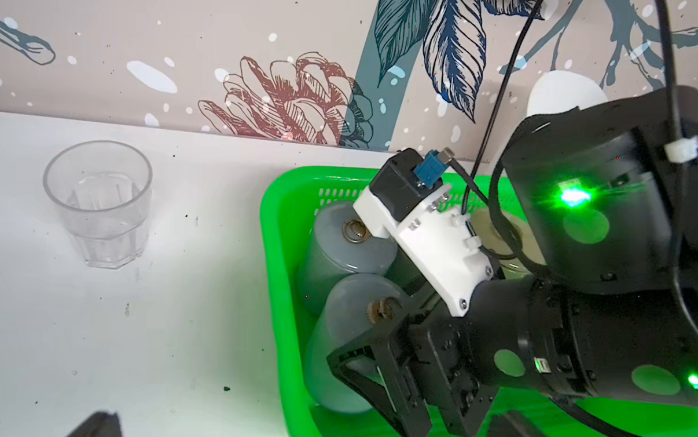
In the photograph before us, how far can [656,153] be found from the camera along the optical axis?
0.134m

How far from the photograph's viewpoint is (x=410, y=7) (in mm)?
504

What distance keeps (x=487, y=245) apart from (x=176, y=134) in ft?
1.336

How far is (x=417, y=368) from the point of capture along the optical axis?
218mm

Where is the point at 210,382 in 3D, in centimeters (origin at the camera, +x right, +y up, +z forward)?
(-11.9, -13.0, 32.4)

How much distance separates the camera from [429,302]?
23.9 centimetres

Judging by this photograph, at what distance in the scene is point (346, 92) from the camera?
0.557m

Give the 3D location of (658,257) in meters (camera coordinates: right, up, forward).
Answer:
(0.102, -0.012, 0.143)

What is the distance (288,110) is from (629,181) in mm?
468

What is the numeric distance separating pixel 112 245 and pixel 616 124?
355 mm

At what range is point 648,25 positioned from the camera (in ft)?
2.057

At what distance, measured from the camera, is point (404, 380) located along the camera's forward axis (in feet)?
0.703

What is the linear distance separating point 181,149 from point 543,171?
44.0cm

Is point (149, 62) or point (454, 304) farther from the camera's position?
point (149, 62)

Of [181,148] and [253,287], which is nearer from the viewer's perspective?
[253,287]

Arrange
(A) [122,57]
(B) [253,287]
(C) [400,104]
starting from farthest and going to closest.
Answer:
(C) [400,104] > (A) [122,57] > (B) [253,287]

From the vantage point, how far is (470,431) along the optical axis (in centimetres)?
21.9

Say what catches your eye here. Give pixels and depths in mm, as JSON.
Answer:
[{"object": "grey-blue tea canister", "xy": [344, 321], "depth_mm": 280}]
